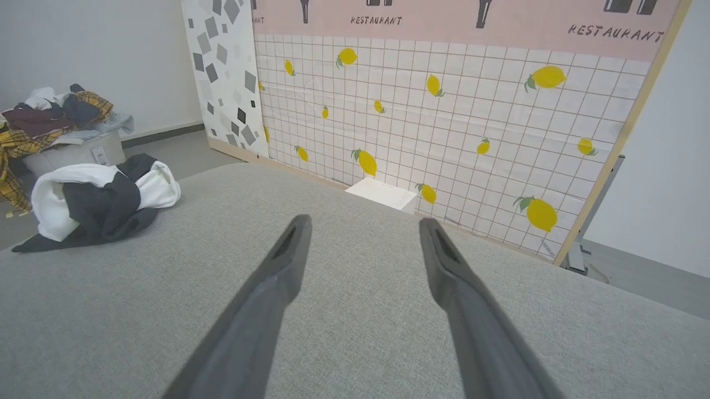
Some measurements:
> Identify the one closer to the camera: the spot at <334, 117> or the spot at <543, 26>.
spot at <543, 26>
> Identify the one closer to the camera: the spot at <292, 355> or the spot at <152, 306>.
spot at <292, 355>
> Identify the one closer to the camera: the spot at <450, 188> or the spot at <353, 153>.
spot at <450, 188>
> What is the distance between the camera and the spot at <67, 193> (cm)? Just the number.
34
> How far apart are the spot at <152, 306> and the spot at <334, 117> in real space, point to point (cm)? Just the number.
92
